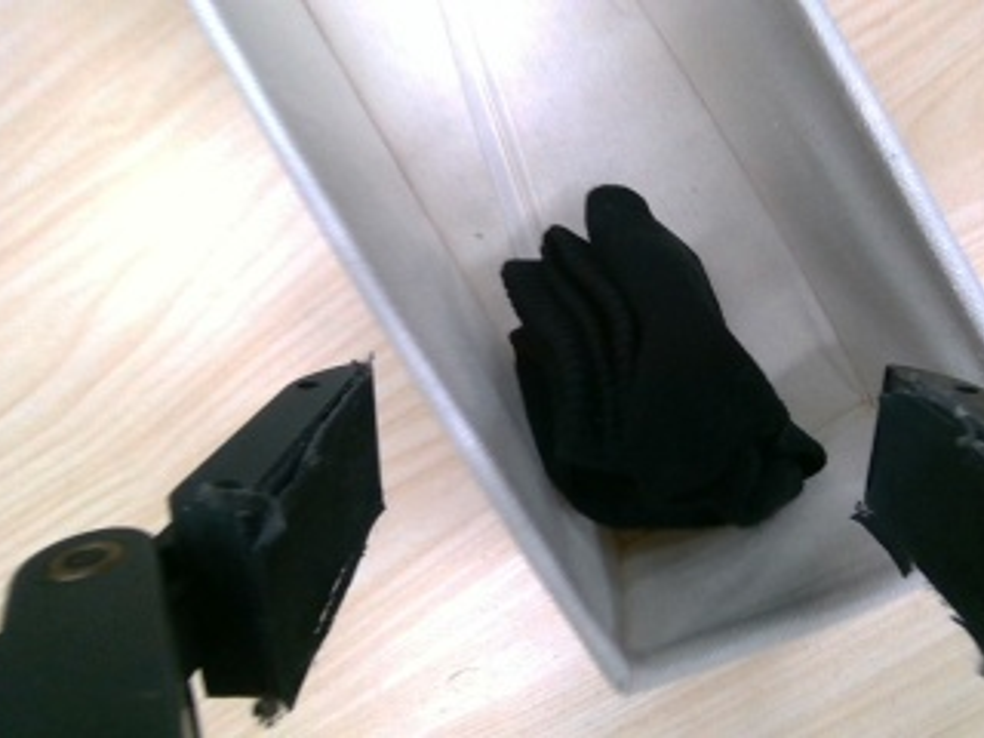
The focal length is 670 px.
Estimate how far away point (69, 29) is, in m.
0.24
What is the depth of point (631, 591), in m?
0.16
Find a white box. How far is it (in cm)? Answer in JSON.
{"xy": [450, 112], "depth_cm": 22.5}
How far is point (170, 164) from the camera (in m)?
0.24
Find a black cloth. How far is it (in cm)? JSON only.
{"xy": [711, 459], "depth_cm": 17.3}
